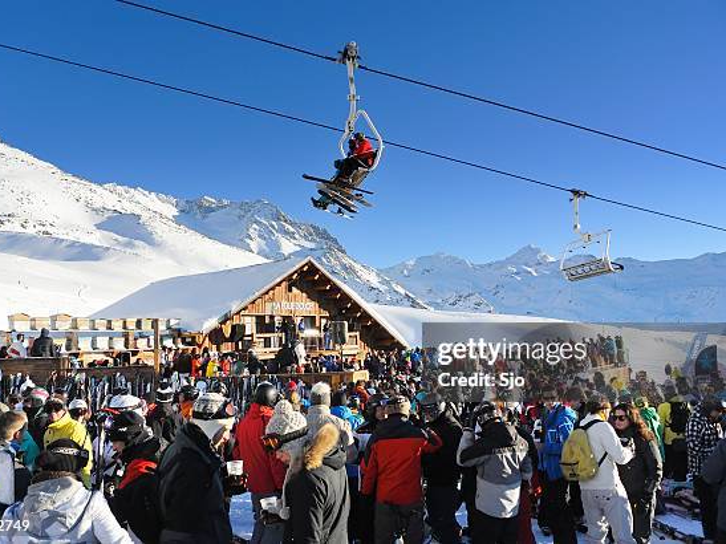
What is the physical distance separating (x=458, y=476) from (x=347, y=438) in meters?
1.26

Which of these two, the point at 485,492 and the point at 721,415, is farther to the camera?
the point at 721,415

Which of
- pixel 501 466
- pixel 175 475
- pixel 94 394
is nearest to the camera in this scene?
pixel 175 475

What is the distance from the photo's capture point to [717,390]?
34.7 feet

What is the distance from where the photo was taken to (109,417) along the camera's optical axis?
6437mm

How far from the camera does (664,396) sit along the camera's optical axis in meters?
10.2

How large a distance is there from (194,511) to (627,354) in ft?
29.1

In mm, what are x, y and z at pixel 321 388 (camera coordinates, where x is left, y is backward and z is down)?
(410, -6152, 1156)

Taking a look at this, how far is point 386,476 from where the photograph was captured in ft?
17.6

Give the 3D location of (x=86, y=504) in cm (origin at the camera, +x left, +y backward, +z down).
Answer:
(139, -309, 117)

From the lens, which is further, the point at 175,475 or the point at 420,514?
the point at 420,514

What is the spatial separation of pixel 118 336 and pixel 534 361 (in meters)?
11.2

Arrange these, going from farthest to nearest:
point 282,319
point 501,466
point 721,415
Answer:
point 282,319 → point 721,415 → point 501,466

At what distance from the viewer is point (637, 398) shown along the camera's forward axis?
360 inches

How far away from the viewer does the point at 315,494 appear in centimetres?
390

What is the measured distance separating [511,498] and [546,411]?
213cm

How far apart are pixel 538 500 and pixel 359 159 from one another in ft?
16.0

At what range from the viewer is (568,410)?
6464 mm

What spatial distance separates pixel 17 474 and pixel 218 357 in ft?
44.0

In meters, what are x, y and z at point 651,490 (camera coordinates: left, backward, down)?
(-2.78, -6.05, 2.11)

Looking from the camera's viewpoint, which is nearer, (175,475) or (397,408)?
(175,475)

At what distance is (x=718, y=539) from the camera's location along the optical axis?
176 inches

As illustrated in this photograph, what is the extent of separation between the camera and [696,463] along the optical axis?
24.7 feet
